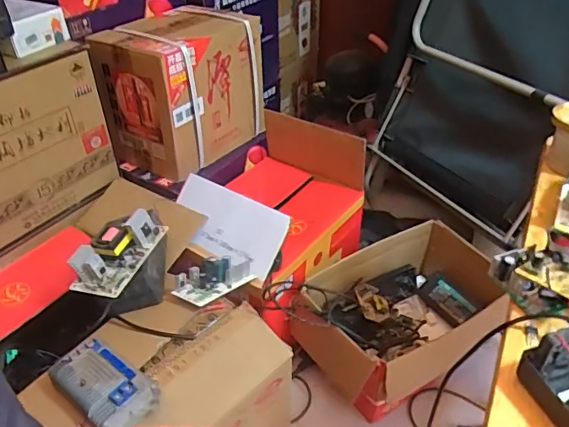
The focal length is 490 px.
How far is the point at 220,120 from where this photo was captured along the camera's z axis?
1.08 metres

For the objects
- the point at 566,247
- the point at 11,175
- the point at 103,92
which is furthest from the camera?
the point at 103,92

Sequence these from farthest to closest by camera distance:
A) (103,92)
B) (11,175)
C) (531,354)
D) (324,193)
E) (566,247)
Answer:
1. (324,193)
2. (103,92)
3. (11,175)
4. (566,247)
5. (531,354)

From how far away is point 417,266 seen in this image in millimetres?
1189

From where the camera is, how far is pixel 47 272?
0.91m

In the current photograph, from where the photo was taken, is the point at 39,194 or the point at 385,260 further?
the point at 385,260

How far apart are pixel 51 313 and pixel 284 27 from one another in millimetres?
1098

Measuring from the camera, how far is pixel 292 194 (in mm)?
1108

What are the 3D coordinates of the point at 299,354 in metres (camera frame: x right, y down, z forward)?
(0.032, 0.307, 1.052)

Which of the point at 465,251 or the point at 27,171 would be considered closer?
the point at 27,171

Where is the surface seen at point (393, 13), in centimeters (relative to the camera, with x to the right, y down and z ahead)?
(29.2, -53.5, 131.9)

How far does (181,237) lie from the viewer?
92.8 cm

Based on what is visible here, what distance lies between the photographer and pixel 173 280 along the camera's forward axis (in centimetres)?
85.6

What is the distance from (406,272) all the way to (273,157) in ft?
1.39

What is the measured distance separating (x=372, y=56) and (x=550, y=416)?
1.22 m

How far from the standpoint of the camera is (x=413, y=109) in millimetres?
1244

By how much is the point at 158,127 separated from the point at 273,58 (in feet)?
1.91

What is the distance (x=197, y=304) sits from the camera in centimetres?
78.9

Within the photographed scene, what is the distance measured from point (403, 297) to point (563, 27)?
2.225 feet

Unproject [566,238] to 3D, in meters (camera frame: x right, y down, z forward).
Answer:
(0.276, 0.024, 0.487)

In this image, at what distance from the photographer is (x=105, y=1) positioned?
97.6 centimetres

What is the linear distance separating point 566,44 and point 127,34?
0.92 m

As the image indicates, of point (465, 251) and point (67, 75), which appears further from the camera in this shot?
point (465, 251)
